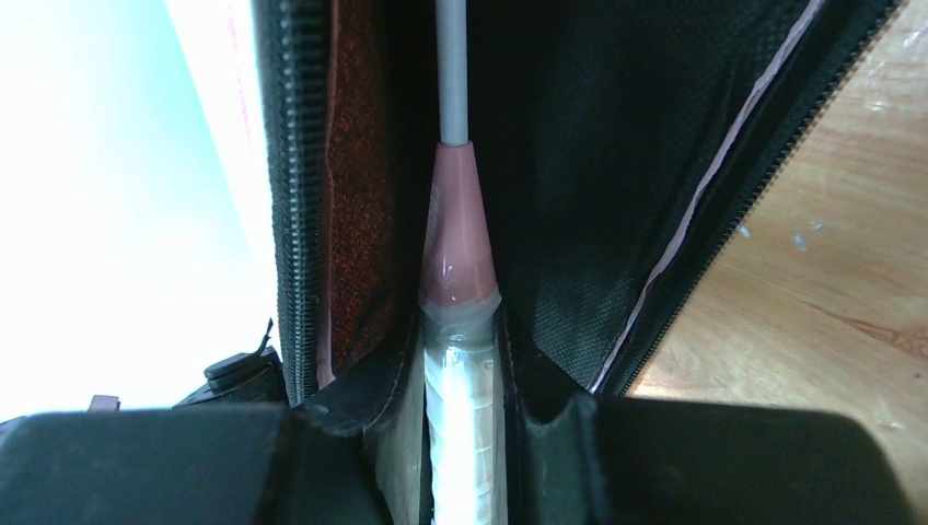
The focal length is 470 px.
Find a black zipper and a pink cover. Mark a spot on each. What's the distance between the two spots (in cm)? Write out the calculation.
Black zipper: pixel (745, 208), depth: about 9.6 cm
Pink cover: pixel (459, 278), depth: about 11.4 cm
Gap across the image: about 6.1 cm
Depth gap = 11.4 - 9.6 = 1.8 cm
Straight-line distance = sqrt(gap across the image^2 + depth gap^2) = sqrt(6.1^2 + 1.8^2) = 6.4 cm
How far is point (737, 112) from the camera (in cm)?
8.7
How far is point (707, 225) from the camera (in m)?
0.103
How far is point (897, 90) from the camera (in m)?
0.071
